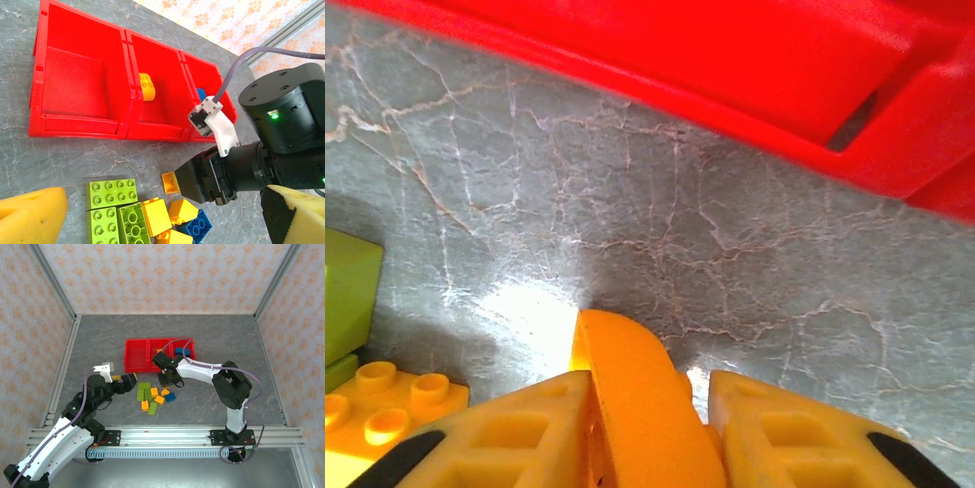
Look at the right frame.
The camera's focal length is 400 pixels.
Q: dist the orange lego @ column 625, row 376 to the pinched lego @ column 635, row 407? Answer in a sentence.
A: The distance separating the orange lego @ column 625, row 376 and the pinched lego @ column 635, row 407 is roughly 0.9 centimeters.
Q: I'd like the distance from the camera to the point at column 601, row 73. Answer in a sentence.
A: Looking through the camera, the point at column 601, row 73 is about 6.5 centimeters away.
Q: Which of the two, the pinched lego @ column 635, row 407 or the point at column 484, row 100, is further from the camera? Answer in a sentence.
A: Checking the pinched lego @ column 635, row 407 against the point at column 484, row 100, the farther from the camera turns out to be the point at column 484, row 100.
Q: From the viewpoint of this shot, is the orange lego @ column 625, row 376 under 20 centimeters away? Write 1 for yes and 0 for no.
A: 1
